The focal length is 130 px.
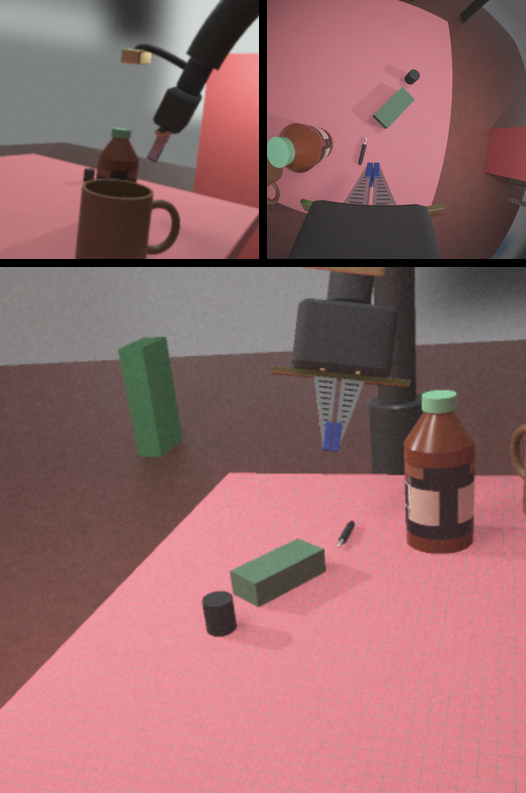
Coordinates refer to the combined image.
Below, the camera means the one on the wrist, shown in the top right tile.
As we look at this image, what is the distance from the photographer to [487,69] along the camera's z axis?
4.819 ft

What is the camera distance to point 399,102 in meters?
0.247

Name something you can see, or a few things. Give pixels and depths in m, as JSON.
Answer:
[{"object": "plug", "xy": [362, 152], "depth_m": 0.237}, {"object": "block", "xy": [393, 108], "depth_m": 0.243}, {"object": "cap", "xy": [412, 76], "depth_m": 0.254}, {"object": "bottle", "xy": [299, 147], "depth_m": 0.106}]

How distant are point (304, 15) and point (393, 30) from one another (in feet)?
0.932

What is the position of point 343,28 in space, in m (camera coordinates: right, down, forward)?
(-0.128, -0.265, 0.241)

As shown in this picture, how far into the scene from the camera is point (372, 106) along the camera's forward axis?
256 millimetres

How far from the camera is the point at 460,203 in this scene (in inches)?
46.60

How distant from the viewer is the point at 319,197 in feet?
0.693

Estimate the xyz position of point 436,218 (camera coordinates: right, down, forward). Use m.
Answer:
(0.435, 0.911, 1.081)

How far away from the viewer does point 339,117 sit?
23.4 cm

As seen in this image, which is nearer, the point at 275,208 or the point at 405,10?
the point at 405,10

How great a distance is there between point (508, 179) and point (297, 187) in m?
2.778

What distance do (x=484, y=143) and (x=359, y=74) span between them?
1599 mm

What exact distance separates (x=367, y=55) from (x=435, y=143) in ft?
0.850

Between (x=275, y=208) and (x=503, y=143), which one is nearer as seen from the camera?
(x=275, y=208)

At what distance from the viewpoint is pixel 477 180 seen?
49.99 inches

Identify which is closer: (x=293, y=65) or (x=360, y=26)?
(x=293, y=65)

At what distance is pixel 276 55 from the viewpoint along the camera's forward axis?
0.184 metres
